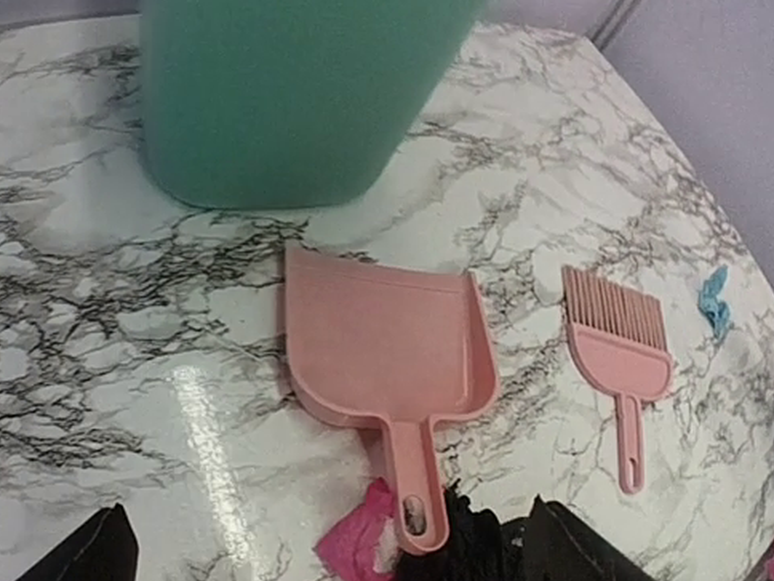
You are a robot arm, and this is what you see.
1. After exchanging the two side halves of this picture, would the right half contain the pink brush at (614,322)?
no
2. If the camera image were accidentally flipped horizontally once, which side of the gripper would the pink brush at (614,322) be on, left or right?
left
